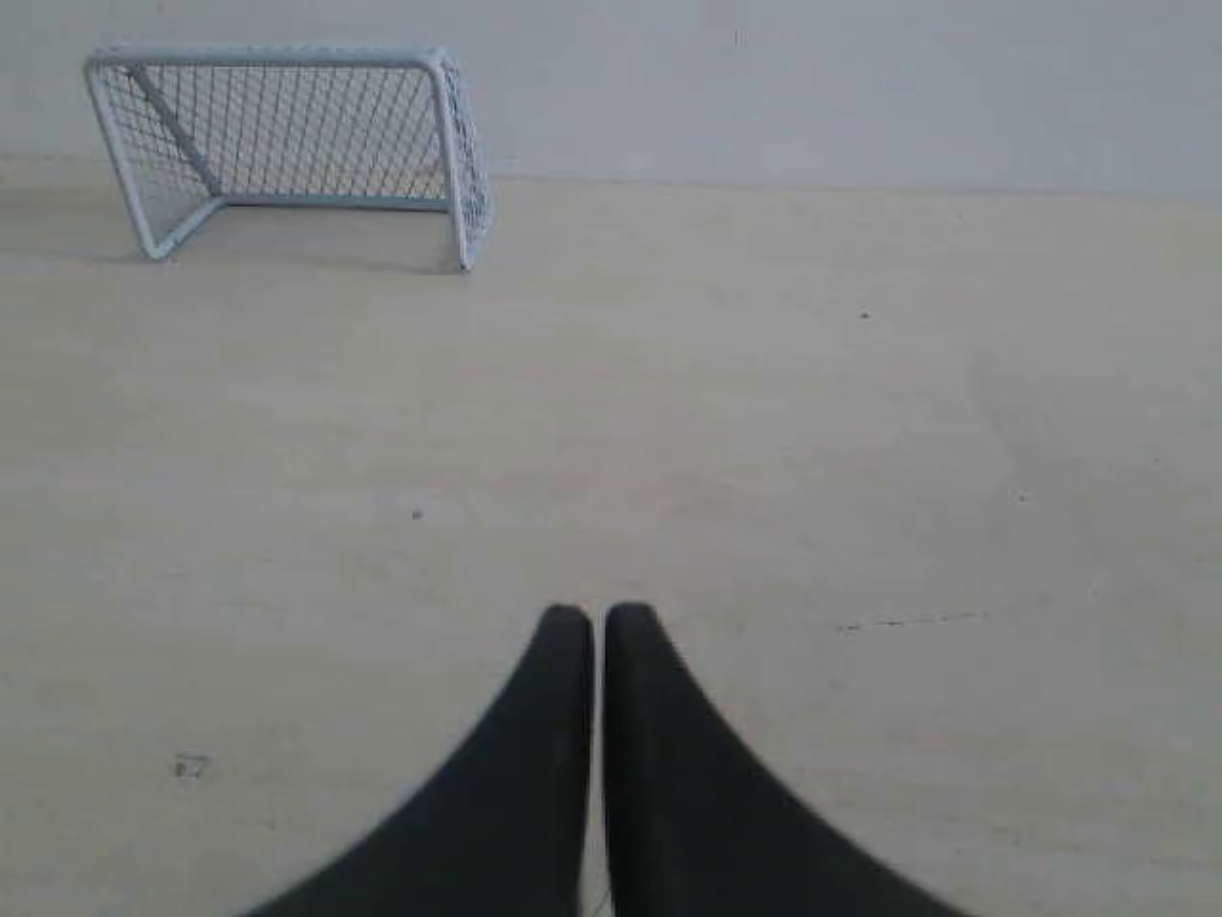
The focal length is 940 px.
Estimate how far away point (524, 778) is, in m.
0.077
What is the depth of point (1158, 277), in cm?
54.7
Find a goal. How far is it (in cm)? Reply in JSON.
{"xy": [289, 151], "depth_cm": 66.9}
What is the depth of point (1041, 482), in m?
0.404
